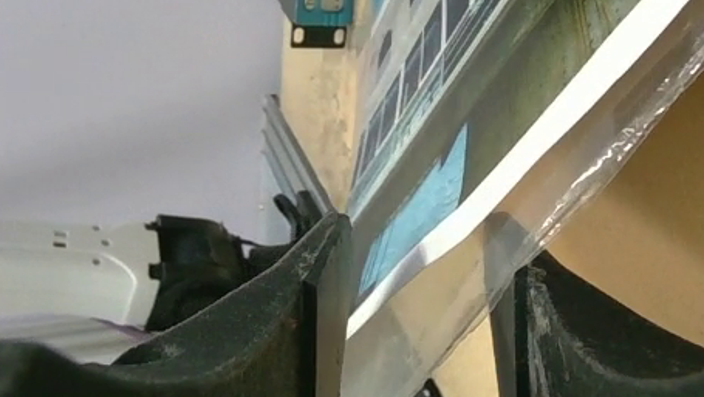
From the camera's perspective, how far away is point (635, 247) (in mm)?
225

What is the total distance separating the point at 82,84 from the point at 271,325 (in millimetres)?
737

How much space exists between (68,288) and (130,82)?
33.9 centimetres

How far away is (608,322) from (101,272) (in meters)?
0.46

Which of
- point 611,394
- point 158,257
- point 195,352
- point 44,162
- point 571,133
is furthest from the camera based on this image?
point 44,162

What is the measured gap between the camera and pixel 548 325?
8.4 centimetres

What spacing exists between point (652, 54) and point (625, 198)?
0.15 metres

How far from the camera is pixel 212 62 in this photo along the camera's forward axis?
0.78 meters

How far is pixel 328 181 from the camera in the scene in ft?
1.96

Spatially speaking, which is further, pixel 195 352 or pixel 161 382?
pixel 195 352

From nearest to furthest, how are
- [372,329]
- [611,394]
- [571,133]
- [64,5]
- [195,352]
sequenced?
[611,394], [195,352], [571,133], [372,329], [64,5]

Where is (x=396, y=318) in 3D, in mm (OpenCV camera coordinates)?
(9, 23, 132)

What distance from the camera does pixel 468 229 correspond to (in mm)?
118

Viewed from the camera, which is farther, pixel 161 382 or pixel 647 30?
pixel 647 30

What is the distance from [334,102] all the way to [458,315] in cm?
44.8

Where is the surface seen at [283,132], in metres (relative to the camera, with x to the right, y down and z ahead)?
(-0.072, -0.073, 0.739)

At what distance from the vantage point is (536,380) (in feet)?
0.25

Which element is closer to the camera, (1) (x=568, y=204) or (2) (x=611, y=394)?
(2) (x=611, y=394)

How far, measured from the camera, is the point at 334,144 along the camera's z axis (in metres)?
0.57

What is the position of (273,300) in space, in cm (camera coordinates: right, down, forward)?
(-1.1, 1.4, 9.6)

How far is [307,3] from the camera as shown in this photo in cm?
48.4

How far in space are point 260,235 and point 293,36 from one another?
0.43 m

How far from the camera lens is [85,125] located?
77.8cm
